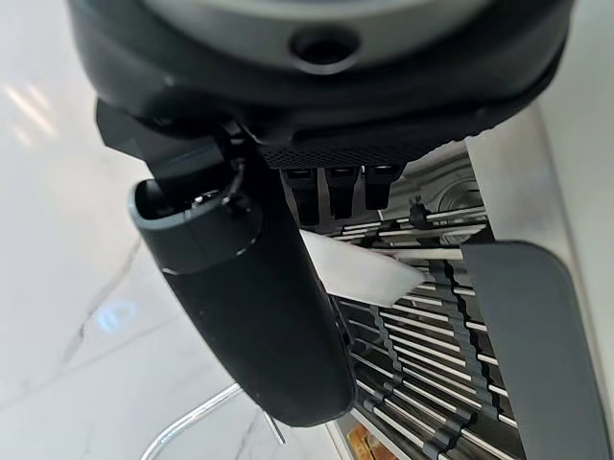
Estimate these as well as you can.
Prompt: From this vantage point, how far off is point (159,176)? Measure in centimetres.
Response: Its depth is about 5.9 cm.

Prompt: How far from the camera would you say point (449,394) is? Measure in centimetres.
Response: Estimated at 27.9 cm.

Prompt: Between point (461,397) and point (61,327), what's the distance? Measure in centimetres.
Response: About 53.3 cm.

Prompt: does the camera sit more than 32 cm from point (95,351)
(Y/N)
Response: Y

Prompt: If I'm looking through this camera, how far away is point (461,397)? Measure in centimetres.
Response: Roughly 26.4 cm.

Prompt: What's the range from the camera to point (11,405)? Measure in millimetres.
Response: Close to 402 mm.

